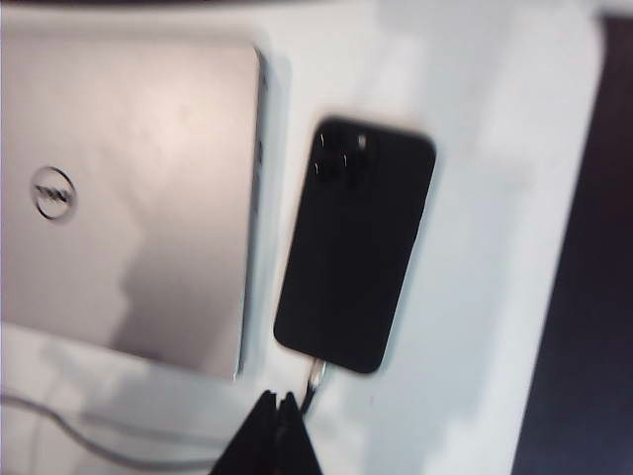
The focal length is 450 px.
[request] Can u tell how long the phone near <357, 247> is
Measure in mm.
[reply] 163mm
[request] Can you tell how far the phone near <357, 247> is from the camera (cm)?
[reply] 29.6cm
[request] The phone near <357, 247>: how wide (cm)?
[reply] 7.9cm
